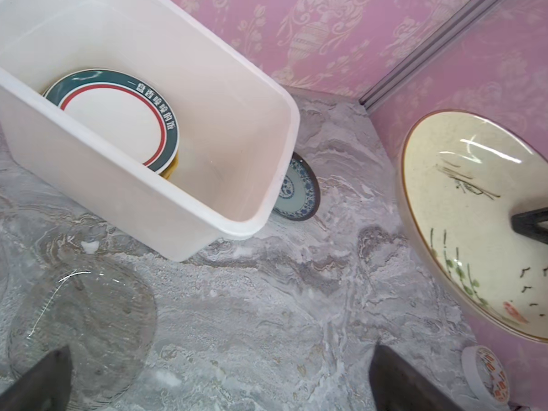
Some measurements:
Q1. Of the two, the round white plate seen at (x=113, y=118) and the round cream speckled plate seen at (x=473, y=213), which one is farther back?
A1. The round white plate is more distant.

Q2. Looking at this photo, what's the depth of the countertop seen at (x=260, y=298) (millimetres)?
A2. Approximately 478mm.

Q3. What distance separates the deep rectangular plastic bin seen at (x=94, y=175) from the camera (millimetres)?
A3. The depth is 300mm.

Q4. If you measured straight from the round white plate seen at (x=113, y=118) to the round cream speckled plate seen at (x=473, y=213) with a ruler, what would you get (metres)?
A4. That's roughly 0.426m.

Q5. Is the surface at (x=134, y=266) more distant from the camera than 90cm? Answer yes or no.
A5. No

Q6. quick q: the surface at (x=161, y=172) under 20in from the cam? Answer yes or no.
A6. Yes

